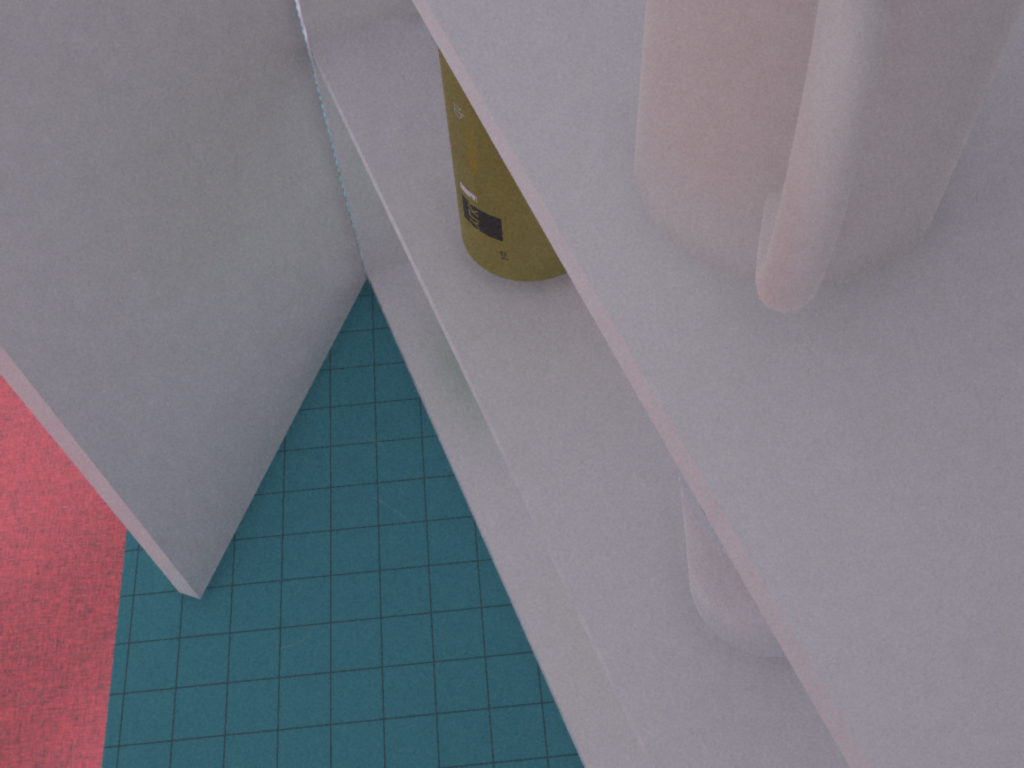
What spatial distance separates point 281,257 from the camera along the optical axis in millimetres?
621

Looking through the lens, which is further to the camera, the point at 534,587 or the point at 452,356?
the point at 452,356

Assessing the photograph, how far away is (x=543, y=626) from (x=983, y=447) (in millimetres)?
425

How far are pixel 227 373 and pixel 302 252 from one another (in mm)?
93

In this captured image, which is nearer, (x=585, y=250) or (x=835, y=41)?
(x=835, y=41)

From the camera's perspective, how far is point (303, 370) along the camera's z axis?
694 mm

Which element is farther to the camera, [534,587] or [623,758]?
[534,587]

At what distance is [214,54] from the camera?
0.50 metres

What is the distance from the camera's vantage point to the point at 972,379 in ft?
0.72

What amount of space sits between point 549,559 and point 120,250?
296 mm

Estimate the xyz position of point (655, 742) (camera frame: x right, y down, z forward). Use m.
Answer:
(0.050, 0.125, 0.381)

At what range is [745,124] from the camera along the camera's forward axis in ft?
0.66

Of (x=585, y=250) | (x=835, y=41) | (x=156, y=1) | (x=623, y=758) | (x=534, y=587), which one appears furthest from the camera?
(x=534, y=587)

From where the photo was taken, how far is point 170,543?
0.58 m

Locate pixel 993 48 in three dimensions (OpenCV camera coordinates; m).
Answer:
(0.084, -0.058, 0.191)

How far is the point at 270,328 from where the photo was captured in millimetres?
632

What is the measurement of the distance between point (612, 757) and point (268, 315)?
30.7cm

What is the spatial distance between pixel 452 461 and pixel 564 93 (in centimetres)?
42.2

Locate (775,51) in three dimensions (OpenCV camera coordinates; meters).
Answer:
(0.044, -0.056, 0.184)

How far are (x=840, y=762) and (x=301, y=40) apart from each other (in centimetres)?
43.2

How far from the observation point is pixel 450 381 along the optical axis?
701mm

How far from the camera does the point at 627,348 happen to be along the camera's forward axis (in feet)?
0.75

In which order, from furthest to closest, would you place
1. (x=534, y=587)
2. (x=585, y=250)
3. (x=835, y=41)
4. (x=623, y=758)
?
(x=534, y=587), (x=623, y=758), (x=585, y=250), (x=835, y=41)
